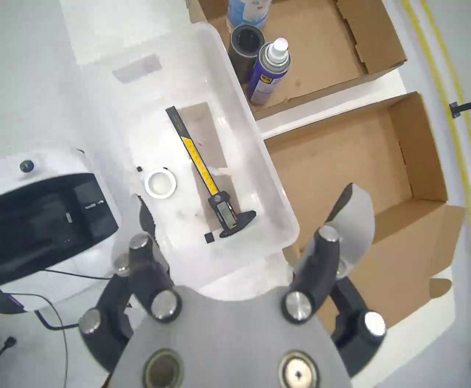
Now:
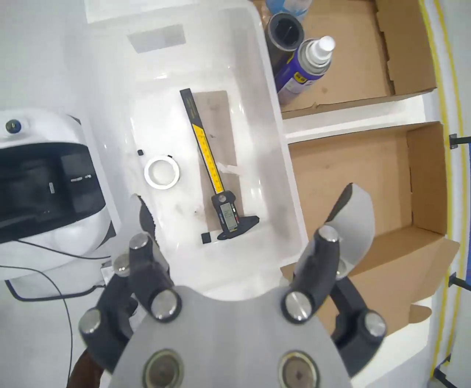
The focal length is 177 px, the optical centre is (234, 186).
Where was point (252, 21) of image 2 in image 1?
[213, 39]
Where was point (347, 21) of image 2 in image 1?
[309, 16]
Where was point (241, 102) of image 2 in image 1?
[222, 110]
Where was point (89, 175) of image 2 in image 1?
[101, 201]
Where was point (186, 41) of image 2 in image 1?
[162, 67]
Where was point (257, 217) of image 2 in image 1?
[253, 212]
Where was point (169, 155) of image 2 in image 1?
[164, 167]
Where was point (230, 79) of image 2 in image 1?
[209, 91]
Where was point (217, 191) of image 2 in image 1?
[212, 193]
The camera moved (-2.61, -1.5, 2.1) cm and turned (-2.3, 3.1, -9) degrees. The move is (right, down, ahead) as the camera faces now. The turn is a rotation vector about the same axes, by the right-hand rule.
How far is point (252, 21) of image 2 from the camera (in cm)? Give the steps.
Match in image 1: (213, 39)
Lens distortion: too large to triangulate
Depth by eye ≈ 17.8 cm
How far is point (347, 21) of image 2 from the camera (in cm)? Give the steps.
Match in image 1: (309, 16)
Lens distortion: too large to triangulate
Depth by eye ≈ 29.4 cm
